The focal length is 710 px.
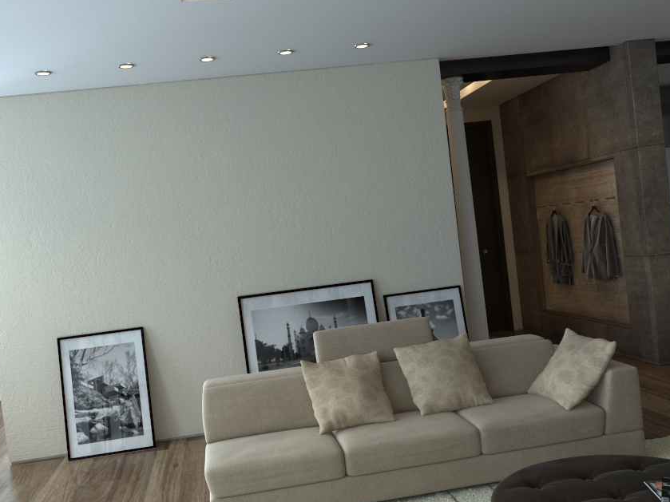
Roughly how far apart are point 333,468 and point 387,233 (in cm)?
273

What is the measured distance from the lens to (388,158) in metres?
6.22

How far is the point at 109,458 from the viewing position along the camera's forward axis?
5.56 meters

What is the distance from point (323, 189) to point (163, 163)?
4.49 ft

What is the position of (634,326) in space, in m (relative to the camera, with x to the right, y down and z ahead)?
(2.90, 0.74, 6.99)

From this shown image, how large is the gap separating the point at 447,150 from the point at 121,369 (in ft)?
11.1

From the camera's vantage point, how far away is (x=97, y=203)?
581 centimetres

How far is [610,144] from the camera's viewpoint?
7.03 metres

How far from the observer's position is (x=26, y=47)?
14.8 feet

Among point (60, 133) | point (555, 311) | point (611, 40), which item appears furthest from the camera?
point (555, 311)

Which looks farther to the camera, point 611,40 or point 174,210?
point 611,40

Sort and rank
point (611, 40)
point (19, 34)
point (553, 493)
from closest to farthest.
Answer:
point (553, 493) → point (19, 34) → point (611, 40)

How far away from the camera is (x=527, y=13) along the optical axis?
5.26 meters

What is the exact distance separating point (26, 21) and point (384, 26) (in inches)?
94.4

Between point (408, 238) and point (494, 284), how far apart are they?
3675 mm

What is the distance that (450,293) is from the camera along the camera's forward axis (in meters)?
6.30

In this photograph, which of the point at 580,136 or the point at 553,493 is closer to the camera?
the point at 553,493

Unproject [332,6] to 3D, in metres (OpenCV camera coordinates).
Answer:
(-0.02, -1.54, 4.51)

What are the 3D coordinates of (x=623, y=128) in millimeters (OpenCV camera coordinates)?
(2706, -1147, 6798)

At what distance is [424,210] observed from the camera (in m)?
6.28

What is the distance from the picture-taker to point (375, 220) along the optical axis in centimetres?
621

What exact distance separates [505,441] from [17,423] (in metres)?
3.96

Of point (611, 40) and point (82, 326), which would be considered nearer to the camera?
point (82, 326)
